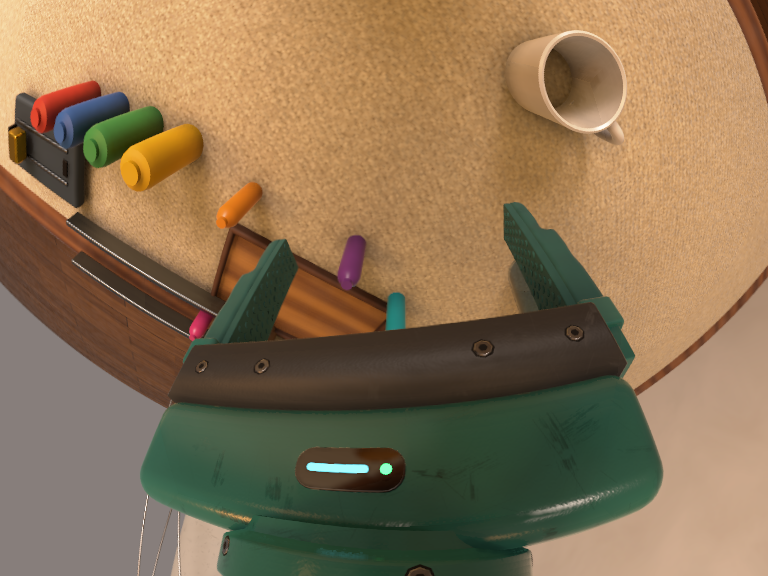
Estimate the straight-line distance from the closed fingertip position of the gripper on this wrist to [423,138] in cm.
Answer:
15.0

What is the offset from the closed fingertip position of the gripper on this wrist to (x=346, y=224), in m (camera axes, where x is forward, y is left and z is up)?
(0.160, 0.044, 0.040)

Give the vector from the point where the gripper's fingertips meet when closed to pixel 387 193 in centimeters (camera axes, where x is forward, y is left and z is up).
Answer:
(13.6, 0.1, 6.6)

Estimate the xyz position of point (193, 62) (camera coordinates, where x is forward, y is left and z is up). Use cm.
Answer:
(19.6, 18.4, 21.8)

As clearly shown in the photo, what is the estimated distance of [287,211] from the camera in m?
0.30

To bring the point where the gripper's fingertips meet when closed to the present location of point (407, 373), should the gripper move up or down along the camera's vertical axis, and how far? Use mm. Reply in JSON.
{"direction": "down", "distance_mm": 43}

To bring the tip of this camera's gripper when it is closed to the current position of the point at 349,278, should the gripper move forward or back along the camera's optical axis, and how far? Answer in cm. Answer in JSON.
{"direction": "forward", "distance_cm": 11.9}

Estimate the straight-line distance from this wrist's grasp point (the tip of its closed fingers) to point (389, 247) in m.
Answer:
0.18

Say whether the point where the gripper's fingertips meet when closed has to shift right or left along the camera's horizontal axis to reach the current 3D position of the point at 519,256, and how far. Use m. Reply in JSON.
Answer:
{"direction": "right", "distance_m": 0.054}

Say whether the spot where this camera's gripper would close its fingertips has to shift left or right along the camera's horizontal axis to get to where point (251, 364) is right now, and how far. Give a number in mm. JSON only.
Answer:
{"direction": "left", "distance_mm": 37}

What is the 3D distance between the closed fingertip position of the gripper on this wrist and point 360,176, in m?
0.15

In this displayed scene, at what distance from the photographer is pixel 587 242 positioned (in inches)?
11.89

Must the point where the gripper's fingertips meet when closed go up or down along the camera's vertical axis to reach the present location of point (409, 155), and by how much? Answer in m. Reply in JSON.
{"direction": "up", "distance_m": 0.096}

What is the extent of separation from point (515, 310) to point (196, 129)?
43.2 centimetres

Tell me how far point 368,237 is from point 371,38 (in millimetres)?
199

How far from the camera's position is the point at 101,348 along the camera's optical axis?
1971mm

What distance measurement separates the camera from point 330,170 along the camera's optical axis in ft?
0.90

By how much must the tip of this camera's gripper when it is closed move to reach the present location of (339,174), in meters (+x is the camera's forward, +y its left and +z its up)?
(0.125, 0.047, 0.083)

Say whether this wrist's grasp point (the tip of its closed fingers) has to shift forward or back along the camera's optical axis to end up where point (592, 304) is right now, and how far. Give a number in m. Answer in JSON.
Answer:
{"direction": "back", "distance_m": 0.091}

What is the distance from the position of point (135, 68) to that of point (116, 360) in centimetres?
310.1
